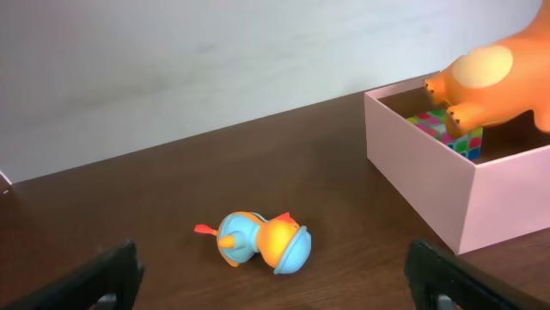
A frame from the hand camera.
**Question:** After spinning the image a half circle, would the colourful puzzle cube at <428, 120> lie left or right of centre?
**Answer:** left

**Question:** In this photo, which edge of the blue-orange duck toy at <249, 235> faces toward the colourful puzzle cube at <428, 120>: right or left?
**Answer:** right

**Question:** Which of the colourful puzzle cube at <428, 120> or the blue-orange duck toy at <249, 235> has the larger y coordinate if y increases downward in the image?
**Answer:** the blue-orange duck toy

